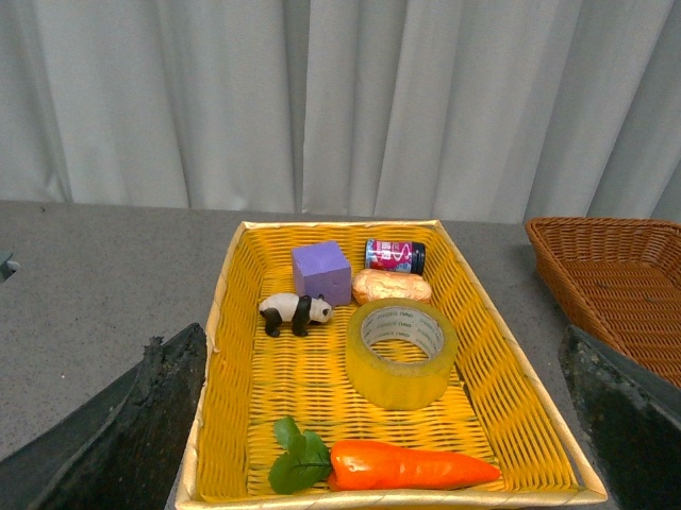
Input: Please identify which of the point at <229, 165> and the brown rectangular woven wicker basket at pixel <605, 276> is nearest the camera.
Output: brown rectangular woven wicker basket at pixel <605, 276>
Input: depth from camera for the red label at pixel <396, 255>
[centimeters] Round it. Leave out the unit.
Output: 55
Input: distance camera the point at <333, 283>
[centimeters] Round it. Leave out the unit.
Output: 50
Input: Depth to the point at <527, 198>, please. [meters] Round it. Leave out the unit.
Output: 0.73
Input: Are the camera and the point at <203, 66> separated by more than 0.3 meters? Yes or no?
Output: Yes.
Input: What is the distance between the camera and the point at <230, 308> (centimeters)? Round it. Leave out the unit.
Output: 44
